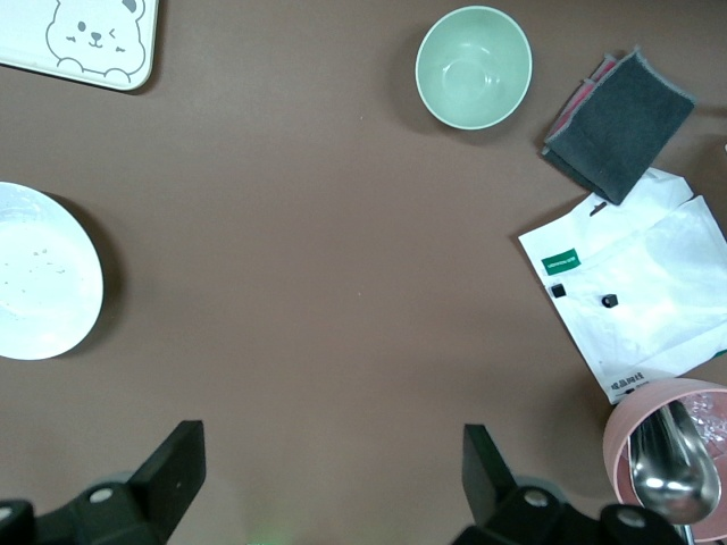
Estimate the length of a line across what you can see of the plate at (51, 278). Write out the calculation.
True size ≈ 20.1 cm
Edge pixels: (51, 199), (51, 357)
Apparent size = 357 − 199 = 158 px
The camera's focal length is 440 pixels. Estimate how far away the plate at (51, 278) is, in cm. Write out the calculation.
Depth = focal length × true size ÷ apparent size = 440 × 20.1 ÷ 158 = 56.0 cm
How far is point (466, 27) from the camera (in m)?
0.467
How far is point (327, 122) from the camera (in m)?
0.521
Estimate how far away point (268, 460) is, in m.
0.618
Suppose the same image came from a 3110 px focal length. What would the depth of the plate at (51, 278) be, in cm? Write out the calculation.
Depth = focal length × true size ÷ apparent size = 3110 × 20.1 ÷ 158 = 395.6 cm
